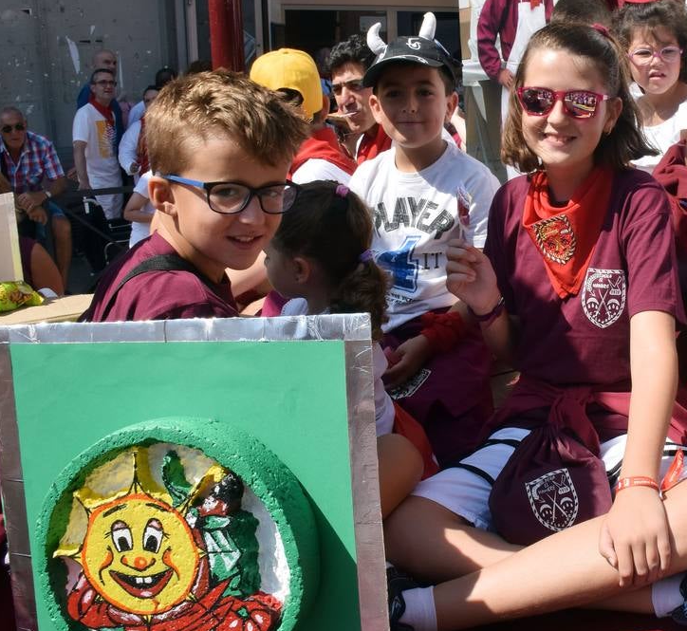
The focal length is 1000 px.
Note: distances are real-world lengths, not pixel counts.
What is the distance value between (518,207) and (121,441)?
1.24m

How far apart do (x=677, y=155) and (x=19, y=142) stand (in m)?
5.66

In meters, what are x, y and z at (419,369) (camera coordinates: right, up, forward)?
(0.20, -0.14, 2.61)

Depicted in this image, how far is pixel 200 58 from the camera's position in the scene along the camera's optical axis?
1252 cm

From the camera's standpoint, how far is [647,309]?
202 centimetres

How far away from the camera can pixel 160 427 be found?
143 centimetres

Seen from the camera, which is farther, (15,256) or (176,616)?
(15,256)

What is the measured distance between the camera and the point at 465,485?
2.16 meters

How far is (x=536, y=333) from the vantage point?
7.46ft

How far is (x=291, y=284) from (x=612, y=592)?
949 millimetres

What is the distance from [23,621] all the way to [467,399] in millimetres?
1304

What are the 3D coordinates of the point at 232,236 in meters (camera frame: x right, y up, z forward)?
(-0.20, 0.15, 1.85)

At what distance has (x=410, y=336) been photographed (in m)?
2.70

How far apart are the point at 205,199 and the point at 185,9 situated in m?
11.4

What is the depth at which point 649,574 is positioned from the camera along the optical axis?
5.83 ft

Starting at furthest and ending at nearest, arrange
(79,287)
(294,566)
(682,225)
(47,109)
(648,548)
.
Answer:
(47,109)
(79,287)
(682,225)
(648,548)
(294,566)

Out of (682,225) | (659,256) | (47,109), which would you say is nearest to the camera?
(659,256)

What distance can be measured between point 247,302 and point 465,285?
3.14 ft

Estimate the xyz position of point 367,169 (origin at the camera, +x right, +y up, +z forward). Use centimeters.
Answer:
(7, 43, 293)

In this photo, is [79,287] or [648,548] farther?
[79,287]

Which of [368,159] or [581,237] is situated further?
[368,159]

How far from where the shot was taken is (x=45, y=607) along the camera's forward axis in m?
1.56

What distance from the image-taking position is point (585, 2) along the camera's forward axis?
370 cm
